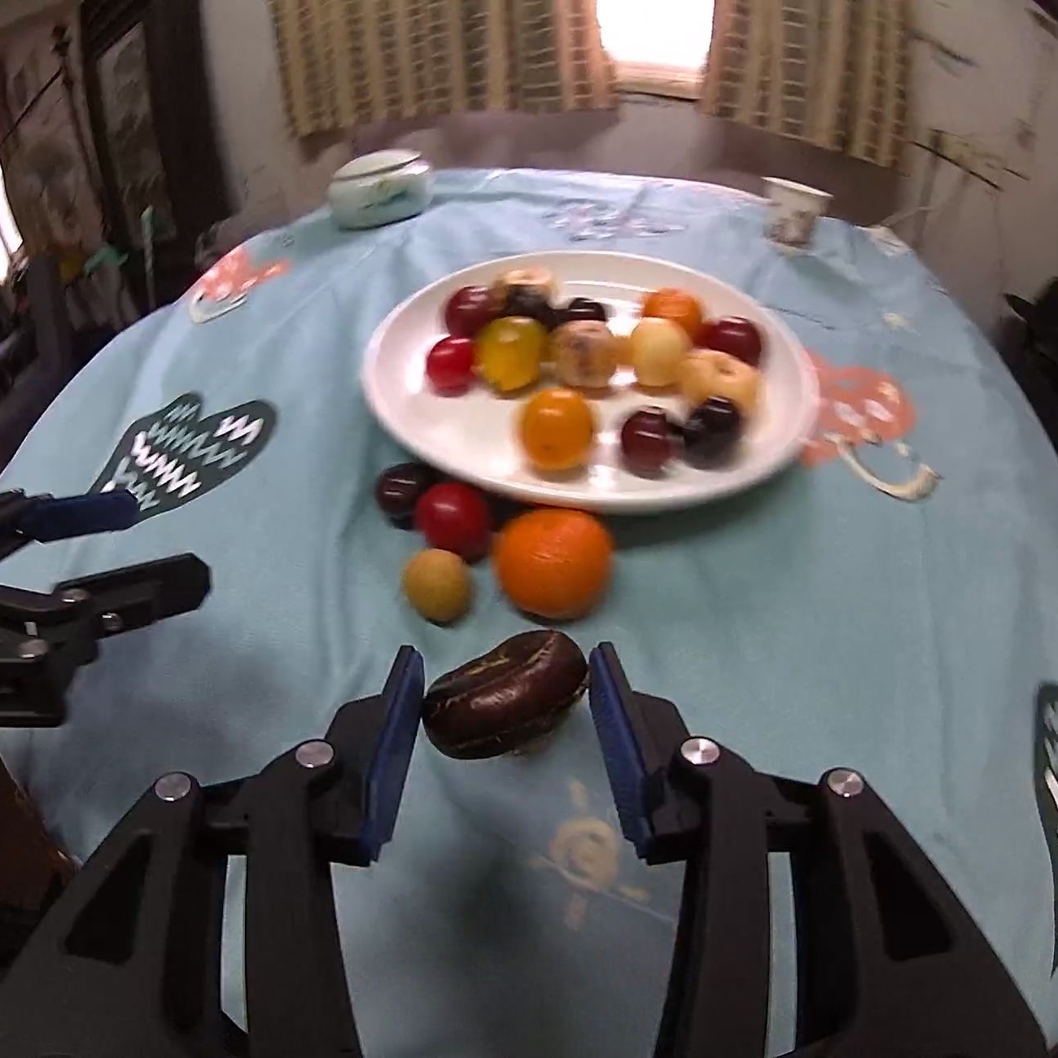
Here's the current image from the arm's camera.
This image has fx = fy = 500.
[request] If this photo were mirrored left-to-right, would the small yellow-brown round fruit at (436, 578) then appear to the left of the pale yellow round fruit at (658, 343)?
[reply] no
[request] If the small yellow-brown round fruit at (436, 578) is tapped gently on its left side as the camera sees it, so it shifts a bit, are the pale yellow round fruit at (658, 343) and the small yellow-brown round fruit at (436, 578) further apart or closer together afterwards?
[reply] closer together
